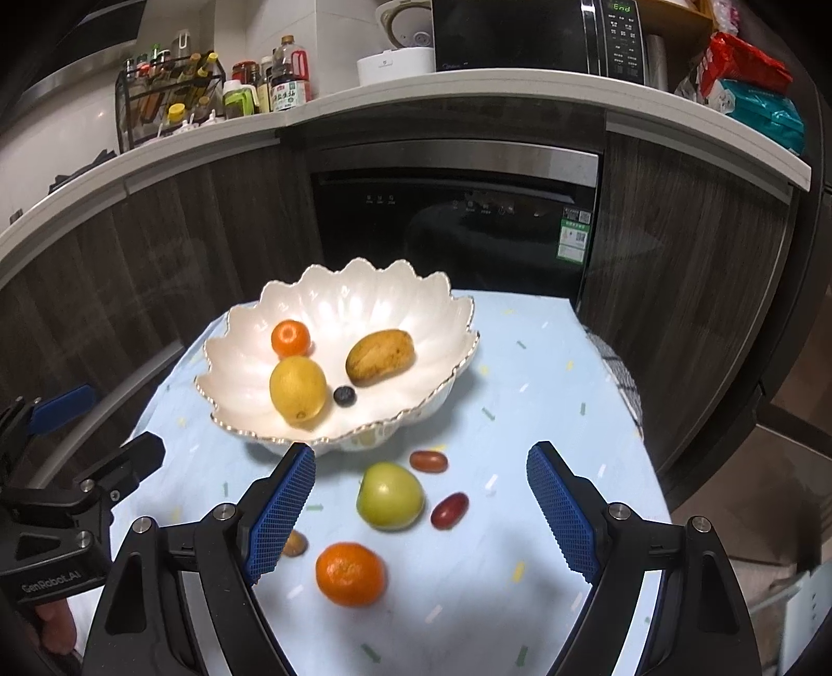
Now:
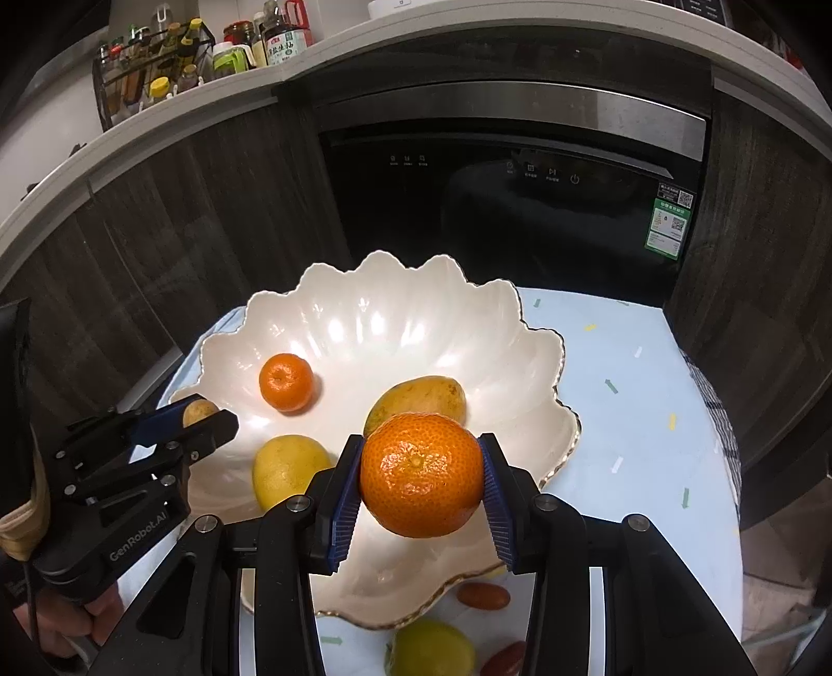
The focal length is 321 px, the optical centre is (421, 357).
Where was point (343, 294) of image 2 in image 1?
[330, 285]
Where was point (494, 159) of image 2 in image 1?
[444, 198]
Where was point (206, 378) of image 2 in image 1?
[231, 335]
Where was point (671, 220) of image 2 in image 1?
[575, 234]
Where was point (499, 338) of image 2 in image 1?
[437, 309]
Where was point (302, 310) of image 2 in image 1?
[300, 296]
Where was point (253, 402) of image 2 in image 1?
[263, 355]
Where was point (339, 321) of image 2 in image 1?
[327, 302]
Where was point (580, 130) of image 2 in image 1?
[508, 175]
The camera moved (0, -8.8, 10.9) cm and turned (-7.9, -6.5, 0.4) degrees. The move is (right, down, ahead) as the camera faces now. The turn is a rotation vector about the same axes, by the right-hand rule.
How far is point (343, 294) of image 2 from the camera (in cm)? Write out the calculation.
Match in image 1: (330, 285)
Lens distortion: small
With the camera's turn undone = (330, 285) rotated by (7.9, 6.5, -0.4) degrees = (365, 240)
Parallax in y = 240 − 294 = -54 px
Pixels from centre = 240 − 357 = -117 px
Depth = (focal length × move down − pixels from centre × move ahead) ÷ parallax = (321 × (-8.8) − (-117) × 10.9) ÷ (-54) = (-2824.8 − (-1275.3)) ÷ (-54) = -1549.5 ÷ (-54) = 28.7 cm
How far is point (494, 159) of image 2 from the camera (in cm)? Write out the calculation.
Match in image 1: (444, 198)
Lens distortion: too large to triangulate
Depth ≈ 33.9 cm
